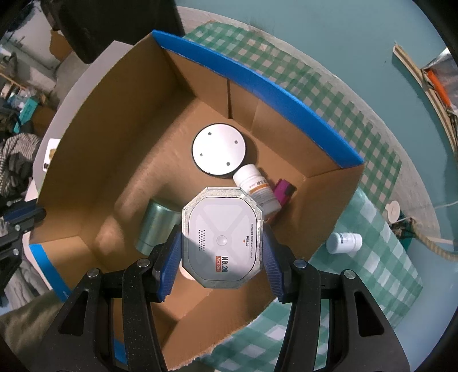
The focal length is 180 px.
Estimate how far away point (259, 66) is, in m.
0.574
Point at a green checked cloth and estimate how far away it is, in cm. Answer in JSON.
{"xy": [245, 47], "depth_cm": 57.8}
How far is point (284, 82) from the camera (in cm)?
54.4
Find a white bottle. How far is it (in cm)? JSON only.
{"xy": [248, 178], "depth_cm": 17.6}
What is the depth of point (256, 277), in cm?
13.2
